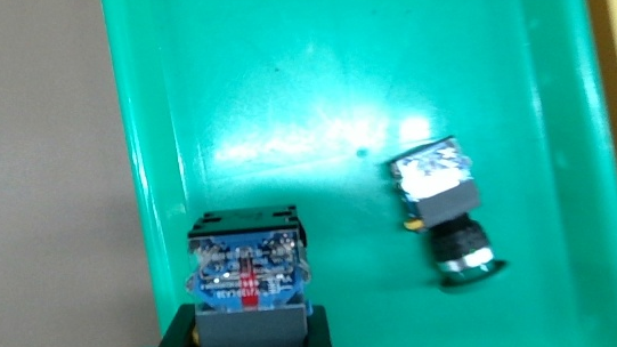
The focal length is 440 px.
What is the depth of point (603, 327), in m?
0.24
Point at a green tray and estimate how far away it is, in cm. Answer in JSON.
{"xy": [299, 38], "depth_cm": 26.0}
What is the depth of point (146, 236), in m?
0.24
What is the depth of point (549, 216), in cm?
25.5
